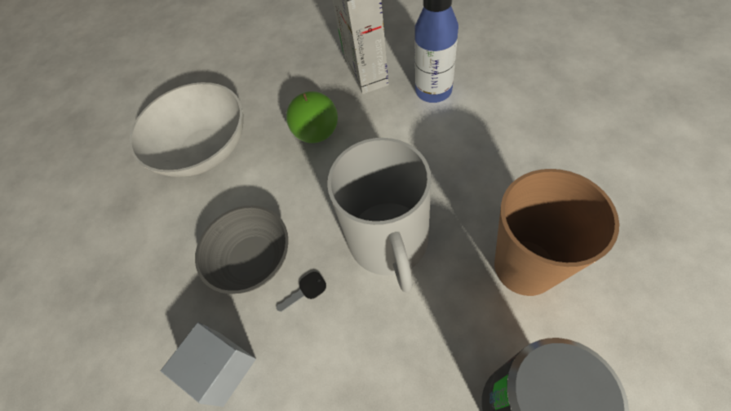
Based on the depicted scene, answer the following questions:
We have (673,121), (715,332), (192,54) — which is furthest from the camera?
(192,54)

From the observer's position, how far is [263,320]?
0.397m

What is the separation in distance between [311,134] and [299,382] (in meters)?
0.263

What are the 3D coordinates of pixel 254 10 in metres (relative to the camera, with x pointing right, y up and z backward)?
(-0.182, 0.319, -0.654)

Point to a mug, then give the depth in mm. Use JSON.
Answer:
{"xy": [383, 195], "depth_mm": 427}

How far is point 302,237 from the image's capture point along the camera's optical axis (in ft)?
1.436

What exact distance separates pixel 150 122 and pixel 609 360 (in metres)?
0.562

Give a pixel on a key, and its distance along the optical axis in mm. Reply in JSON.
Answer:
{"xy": [306, 289], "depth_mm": 404}

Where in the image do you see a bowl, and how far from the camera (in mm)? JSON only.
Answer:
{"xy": [188, 130], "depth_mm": 531}

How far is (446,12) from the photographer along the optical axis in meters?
0.416

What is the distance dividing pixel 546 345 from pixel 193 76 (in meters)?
0.572

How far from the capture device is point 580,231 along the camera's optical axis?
0.338 metres

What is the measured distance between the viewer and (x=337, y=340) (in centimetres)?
37.9

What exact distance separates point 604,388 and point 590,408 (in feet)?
0.048

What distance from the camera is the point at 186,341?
0.347 m

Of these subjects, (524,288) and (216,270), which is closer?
(524,288)

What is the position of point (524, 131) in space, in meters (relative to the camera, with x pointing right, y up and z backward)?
(0.187, 0.087, -0.473)

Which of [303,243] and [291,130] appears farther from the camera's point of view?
[291,130]

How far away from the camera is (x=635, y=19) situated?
54.3 centimetres

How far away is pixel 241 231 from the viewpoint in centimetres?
44.0
